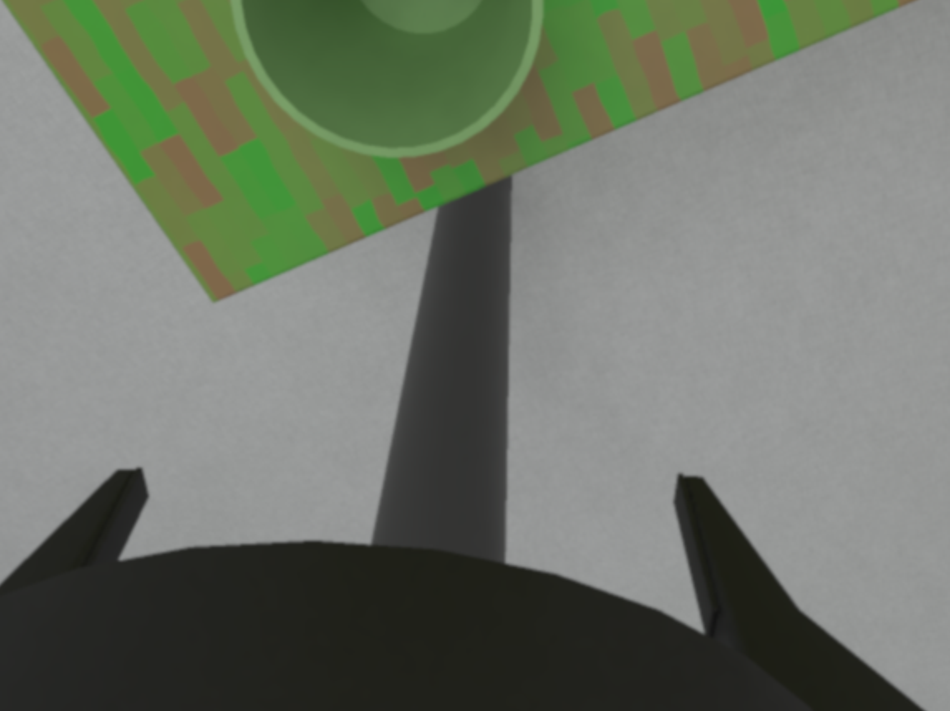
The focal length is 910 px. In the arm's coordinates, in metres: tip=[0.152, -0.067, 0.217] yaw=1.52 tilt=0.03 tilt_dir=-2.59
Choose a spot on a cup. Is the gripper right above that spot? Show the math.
Cup: at (388, 27)
Spot straight below the gripper: (478, 54)
Error right in the picture ≈ -0.038 m
Error up in the picture ≈ -0.002 m
Picture right, in the arm's axes = (cos(yaw), sin(yaw)) = (cos(1.52), sin(1.52)) = (0.051, 0.999)
Picture up, in the arm's axes = (-sin(yaw), cos(yaw)) = (-0.999, 0.051)
Move = error right · picture right + error up · picture up = -0.038 · (0.051, 0.999) + (-0.002) · (-0.999, 0.051) = (0.000, -0.038) m
New position = tip + move = (0.152, -0.067) + (0.000, -0.038) = (0.152, -0.105) m
Distance to move = √(0.000² + (-0.038)²) = 0.038 m
Lined up (within 0.02 m)? 0.038 ≥ 0.02, so no
